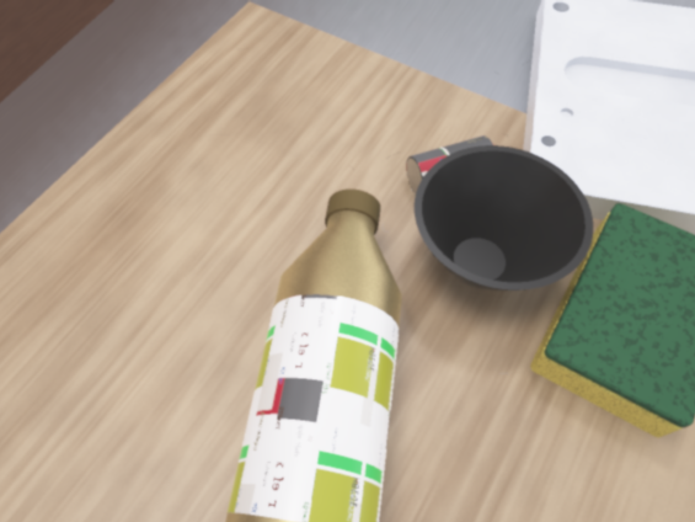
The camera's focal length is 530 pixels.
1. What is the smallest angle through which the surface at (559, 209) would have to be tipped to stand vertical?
around 28°
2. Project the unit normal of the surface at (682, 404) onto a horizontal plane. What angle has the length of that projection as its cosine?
around 90°
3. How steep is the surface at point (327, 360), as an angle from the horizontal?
around 2°
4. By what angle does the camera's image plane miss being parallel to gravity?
around 59°
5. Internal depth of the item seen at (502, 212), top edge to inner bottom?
around 4.7 cm
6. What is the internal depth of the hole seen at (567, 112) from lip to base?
around 0.3 cm
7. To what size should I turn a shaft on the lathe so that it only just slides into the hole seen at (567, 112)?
around 0.9 cm
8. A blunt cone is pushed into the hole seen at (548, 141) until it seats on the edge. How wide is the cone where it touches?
around 1.0 cm
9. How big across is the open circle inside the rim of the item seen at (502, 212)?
around 8.3 cm
